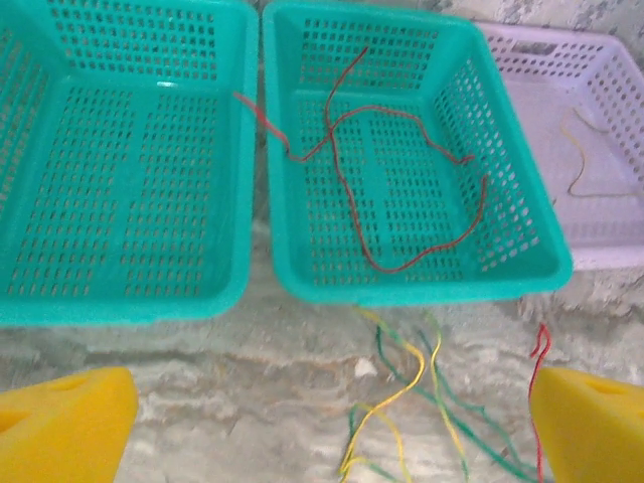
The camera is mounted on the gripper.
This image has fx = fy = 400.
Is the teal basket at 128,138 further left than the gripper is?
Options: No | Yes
Yes
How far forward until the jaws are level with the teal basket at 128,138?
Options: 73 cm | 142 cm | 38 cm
38 cm
